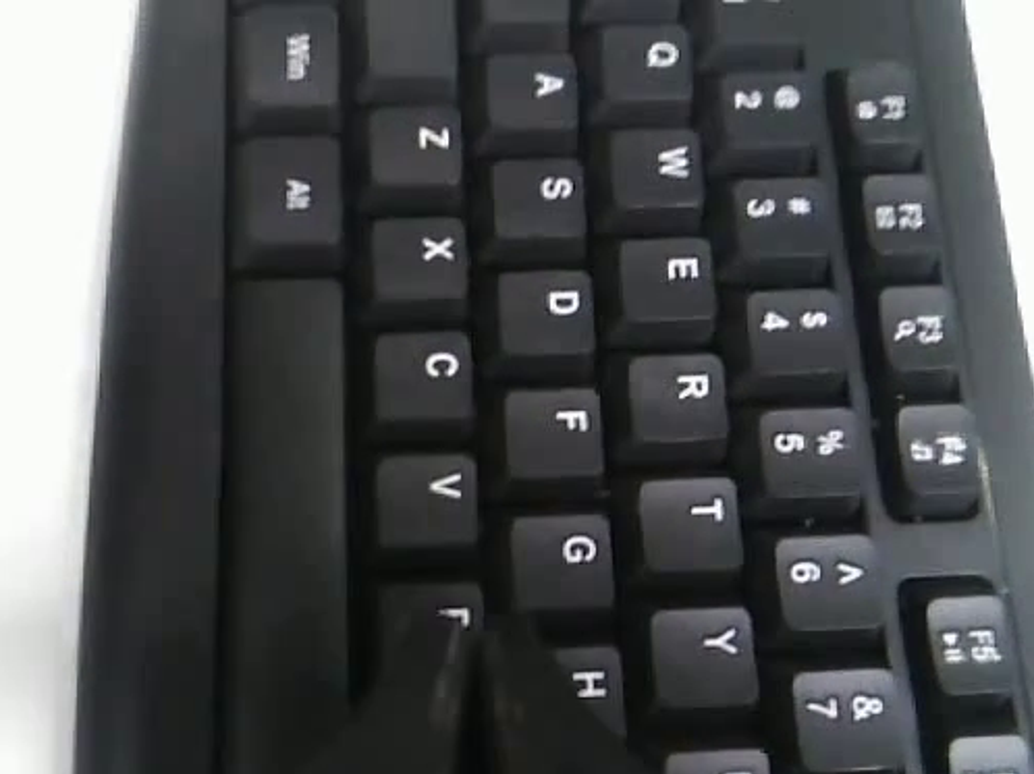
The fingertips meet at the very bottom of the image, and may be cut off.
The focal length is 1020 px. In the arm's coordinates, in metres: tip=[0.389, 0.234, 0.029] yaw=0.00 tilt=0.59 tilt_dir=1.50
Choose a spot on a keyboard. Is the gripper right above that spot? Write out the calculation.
Keyboard: pixel (582, 316)
Going straight down, the gripper lands at: (459, 735)
Offset right in the image ≈ 0.018 m
Offset up in the image ≈ 0.062 m
Image right, in the arm's axes = (cos(yaw), sin(yaw)) = (cos(0.00), sin(0.00)) = (1.000, 0.000)
Image up, in the arm's axes = (-sin(yaw), cos(yaw)) = (0.000, 1.000)
Move = offset right × image right + offset up × image up = 0.018 × (1.000, 0.000) + 0.062 × (0.000, 1.000) = (0.018, 0.062) m
Target = tip + move = (0.389, 0.234) + (0.018, 0.062) = (0.407, 0.296) m
Distance to move = √(0.018² + 0.062²) = 0.065 m
Lined up (within 0.02 m)? 0.065 ≥ 0.02, so no
